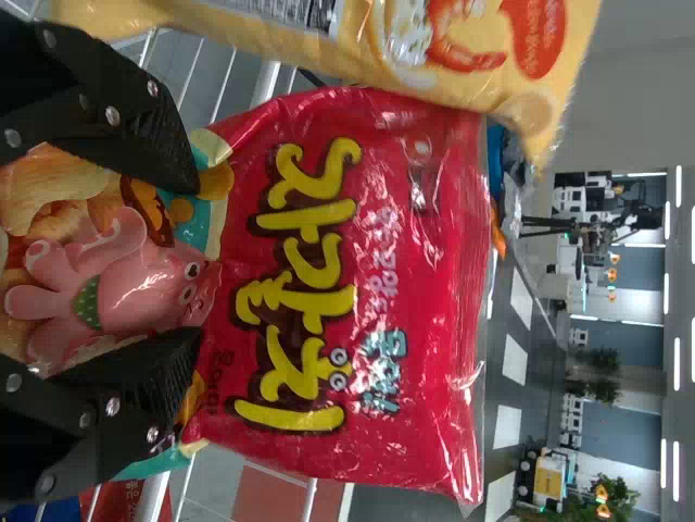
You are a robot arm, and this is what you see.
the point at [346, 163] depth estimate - 14.5 centimetres
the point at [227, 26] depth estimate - 16.0 centimetres
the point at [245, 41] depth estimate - 16.4 centimetres
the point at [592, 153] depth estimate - 195.6 centimetres
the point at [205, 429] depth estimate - 14.5 centimetres
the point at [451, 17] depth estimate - 15.7 centimetres
